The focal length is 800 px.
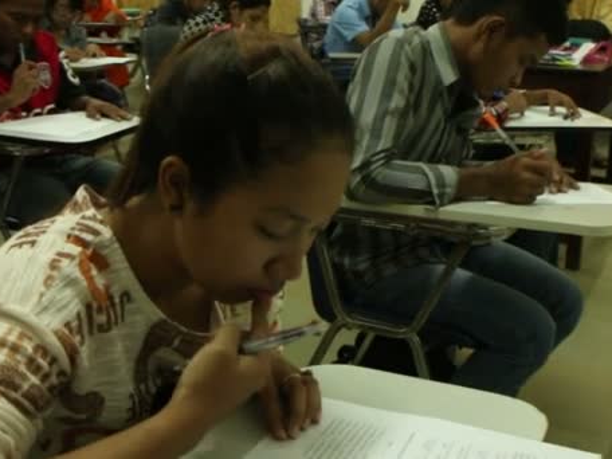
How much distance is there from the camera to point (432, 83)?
1606 mm

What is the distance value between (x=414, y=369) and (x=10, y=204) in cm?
116

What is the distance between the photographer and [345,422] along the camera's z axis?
2.75 feet

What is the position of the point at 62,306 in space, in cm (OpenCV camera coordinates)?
(-21, 7, 70)

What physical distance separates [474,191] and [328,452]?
2.68 feet

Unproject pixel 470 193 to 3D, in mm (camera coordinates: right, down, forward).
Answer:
(306, -66, 1488)

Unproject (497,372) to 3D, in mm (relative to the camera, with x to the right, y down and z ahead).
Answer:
(366, 274, 1530)

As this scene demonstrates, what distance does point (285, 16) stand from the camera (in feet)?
22.7

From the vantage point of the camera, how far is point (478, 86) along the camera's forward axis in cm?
167

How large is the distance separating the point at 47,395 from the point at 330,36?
151 inches

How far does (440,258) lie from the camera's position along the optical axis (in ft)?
5.31

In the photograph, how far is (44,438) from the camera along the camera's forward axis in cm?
78

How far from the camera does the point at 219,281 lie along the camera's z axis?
30.5 inches

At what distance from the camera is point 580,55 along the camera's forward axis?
3186 millimetres

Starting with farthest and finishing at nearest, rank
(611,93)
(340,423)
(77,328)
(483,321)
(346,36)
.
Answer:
1. (346,36)
2. (611,93)
3. (483,321)
4. (340,423)
5. (77,328)

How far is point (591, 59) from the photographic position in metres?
3.12

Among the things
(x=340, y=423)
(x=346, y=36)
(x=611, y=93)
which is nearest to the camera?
(x=340, y=423)

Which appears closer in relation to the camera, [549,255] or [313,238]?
[313,238]

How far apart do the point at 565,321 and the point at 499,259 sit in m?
0.19

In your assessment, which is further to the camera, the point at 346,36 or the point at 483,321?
the point at 346,36

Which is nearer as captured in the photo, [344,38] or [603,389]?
[603,389]

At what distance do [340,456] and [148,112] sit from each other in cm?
38

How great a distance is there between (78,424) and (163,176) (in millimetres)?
255
